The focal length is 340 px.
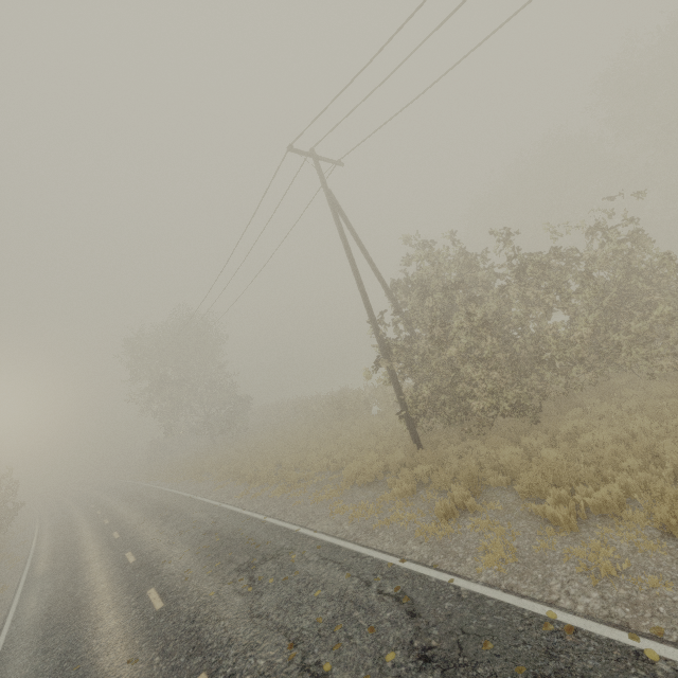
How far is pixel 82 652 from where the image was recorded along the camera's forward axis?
26.3 ft

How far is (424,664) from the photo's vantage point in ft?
15.1

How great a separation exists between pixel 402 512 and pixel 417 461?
2659mm

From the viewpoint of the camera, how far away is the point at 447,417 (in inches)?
488

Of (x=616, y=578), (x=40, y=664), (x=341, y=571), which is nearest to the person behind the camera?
(x=616, y=578)

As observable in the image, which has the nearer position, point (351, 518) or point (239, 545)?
point (351, 518)

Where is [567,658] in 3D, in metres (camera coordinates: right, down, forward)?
(2.73, 3.82, 4.05)

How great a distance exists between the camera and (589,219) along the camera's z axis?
32.1 metres

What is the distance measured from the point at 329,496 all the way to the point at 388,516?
3165mm

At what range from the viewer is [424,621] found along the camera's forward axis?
5277 millimetres

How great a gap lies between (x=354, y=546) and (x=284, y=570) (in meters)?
1.77

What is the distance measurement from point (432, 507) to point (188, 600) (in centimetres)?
649

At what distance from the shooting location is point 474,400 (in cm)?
1088

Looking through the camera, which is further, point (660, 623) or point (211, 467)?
point (211, 467)

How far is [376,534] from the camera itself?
8453mm

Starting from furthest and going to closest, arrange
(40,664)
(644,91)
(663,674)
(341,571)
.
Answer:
1. (644,91)
2. (40,664)
3. (341,571)
4. (663,674)

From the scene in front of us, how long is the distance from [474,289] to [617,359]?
5.16m

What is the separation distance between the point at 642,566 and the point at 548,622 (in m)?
1.80

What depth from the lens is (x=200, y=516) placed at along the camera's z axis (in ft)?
47.7

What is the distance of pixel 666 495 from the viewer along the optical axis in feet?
17.4

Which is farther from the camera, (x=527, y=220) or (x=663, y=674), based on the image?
(x=527, y=220)

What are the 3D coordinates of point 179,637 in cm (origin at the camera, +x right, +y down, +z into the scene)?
(-334, 624, 709)
